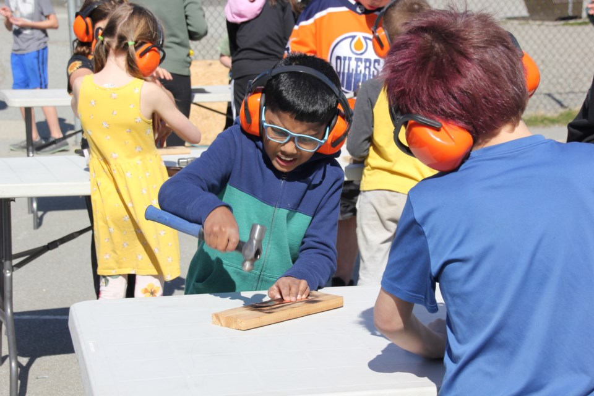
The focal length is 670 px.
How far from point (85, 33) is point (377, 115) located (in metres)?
1.75

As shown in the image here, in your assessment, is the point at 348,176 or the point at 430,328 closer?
the point at 430,328

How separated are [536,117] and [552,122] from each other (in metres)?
0.28

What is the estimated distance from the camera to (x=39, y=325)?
13.7 feet

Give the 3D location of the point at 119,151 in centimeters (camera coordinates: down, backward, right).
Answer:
(-22, -323, -85)

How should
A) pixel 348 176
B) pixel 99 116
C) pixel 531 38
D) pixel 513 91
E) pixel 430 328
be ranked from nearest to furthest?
pixel 513 91, pixel 430 328, pixel 99 116, pixel 348 176, pixel 531 38

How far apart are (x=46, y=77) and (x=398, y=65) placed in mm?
7840

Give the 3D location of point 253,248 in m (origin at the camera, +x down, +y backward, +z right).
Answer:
(0.14, -1.83, -0.12)

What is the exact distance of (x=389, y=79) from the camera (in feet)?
4.58

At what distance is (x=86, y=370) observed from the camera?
1518mm

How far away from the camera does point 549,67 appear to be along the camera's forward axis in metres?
13.8

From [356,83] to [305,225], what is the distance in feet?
6.72

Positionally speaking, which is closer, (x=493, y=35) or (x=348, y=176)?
(x=493, y=35)

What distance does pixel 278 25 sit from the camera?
5594mm

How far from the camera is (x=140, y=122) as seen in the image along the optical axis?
10.5 ft

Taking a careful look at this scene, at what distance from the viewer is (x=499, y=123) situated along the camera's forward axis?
1.32 metres

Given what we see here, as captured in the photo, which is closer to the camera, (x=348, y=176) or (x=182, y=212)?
(x=182, y=212)

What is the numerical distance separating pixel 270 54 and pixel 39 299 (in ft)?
8.67

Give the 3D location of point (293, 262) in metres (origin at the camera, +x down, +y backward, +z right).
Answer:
(0.23, -2.39, -0.01)

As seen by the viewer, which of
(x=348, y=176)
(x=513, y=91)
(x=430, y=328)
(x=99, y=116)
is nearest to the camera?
(x=513, y=91)

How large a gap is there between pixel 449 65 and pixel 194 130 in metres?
2.24

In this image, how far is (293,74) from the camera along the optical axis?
7.27 feet

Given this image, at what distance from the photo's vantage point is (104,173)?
128 inches
